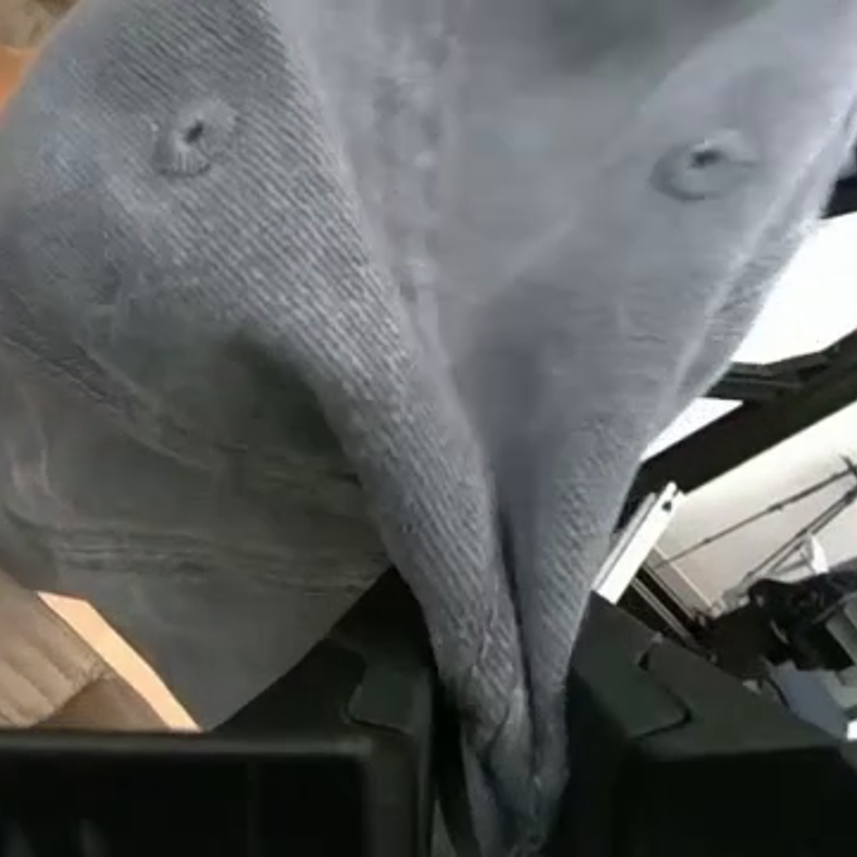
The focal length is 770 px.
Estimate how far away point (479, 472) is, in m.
0.075
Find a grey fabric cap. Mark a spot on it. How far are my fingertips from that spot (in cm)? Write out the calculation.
Where the fingertips would meet: at (440, 570), depth: about 11.0 cm
Grey fabric cap: at (348, 251), depth: about 7.2 cm
Ahead = object depth - fingertip depth = 7.2 - 11.0 = -3.8 cm
Right of the fingertips: about -1.2 cm
Down from the fingertips: about -3.6 cm
Straight-line distance = sqrt(ahead^2 + right^2 + down^2) = sqrt((-3.8)^2 + (-1.2)^2 + (-3.6)^2) = 5.4 cm
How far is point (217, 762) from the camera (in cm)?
3.4
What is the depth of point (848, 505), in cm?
288.8
